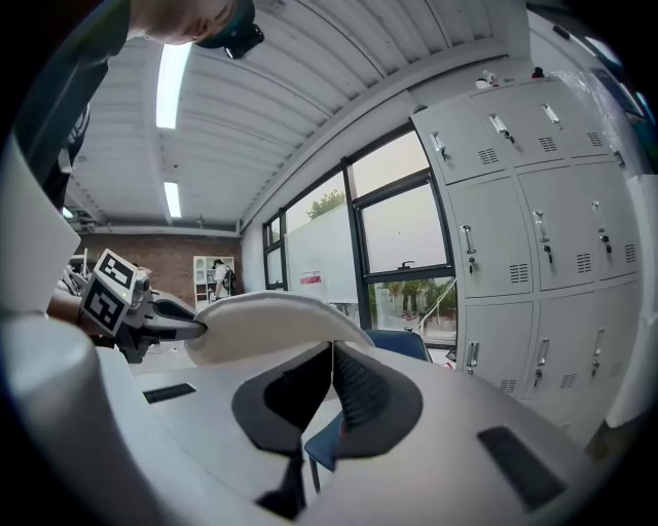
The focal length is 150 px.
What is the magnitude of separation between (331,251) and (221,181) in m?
2.341

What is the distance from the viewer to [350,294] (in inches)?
74.82

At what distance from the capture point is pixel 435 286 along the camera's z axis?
124.8 cm

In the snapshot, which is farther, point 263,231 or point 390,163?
point 263,231

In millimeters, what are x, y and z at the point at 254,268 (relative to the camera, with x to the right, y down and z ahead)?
(-1833, 97, 3385)

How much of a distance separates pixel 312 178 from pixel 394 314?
2.219m

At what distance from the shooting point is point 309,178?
2.212 meters

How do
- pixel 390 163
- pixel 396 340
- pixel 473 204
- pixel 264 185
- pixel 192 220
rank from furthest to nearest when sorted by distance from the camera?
1. pixel 192 220
2. pixel 264 185
3. pixel 390 163
4. pixel 396 340
5. pixel 473 204

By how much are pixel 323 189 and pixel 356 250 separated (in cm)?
118.1

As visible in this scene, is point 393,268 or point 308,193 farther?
point 308,193

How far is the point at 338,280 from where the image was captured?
79.51 inches

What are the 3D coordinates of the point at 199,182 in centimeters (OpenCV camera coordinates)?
(-234.2, -144.7, 204.3)

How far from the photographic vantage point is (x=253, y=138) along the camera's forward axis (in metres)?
1.568

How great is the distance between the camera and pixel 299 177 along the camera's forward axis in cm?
216.2

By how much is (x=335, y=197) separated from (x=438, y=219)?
1349mm

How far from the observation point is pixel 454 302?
3.910ft

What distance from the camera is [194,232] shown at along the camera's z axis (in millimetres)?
3134

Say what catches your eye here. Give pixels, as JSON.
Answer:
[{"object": "cushion", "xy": [272, 320]}]
